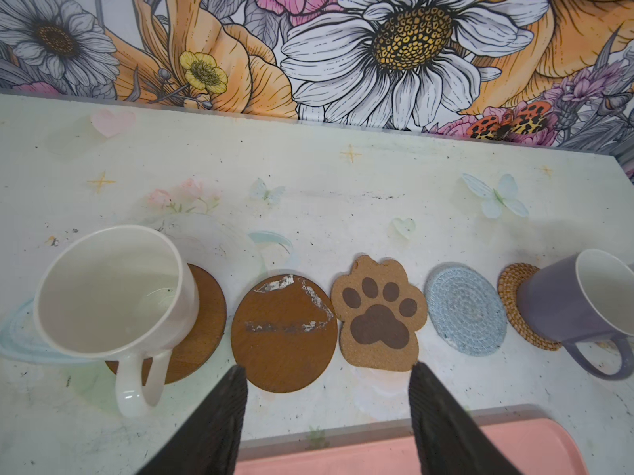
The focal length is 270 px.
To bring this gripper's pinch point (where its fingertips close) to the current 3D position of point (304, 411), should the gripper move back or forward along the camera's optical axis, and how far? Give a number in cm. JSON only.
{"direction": "forward", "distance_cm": 16.4}

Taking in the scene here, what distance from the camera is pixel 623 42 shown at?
354 mm

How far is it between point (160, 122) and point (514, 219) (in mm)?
547

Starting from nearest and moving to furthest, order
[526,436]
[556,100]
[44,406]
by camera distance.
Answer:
[44,406] → [526,436] → [556,100]

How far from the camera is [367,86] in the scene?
400mm

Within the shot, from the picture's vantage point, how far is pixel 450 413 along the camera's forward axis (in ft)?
0.23

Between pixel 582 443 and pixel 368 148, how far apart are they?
427 mm

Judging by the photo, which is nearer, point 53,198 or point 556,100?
point 53,198

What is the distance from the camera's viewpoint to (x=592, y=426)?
0.29m

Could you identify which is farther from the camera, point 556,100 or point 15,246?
point 556,100

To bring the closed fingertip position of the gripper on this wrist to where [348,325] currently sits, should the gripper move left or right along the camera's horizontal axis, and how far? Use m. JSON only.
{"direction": "right", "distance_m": 0.029}

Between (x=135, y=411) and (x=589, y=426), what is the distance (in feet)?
1.47

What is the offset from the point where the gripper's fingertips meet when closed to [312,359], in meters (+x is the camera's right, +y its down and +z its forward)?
(-0.010, 0.066, 0.174)

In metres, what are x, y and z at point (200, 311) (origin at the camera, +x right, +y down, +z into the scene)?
(-0.115, 0.069, 0.275)

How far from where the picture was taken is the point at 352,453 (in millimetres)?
249

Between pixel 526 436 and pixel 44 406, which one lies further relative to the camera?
pixel 526 436

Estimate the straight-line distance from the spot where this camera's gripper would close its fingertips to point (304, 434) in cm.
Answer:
19.9

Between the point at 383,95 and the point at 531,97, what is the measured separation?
259mm

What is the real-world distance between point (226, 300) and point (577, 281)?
36.5 centimetres

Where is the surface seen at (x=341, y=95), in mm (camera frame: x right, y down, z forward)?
(40, -209, 411)

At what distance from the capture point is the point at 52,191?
31.7 centimetres

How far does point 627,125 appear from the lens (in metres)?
0.49

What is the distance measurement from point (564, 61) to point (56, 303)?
63.8cm

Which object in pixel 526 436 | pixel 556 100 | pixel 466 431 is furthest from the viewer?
pixel 556 100

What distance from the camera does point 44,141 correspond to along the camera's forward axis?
1.122 ft

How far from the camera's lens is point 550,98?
430 millimetres

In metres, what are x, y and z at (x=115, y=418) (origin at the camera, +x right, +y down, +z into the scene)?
(-0.171, 0.145, 0.241)
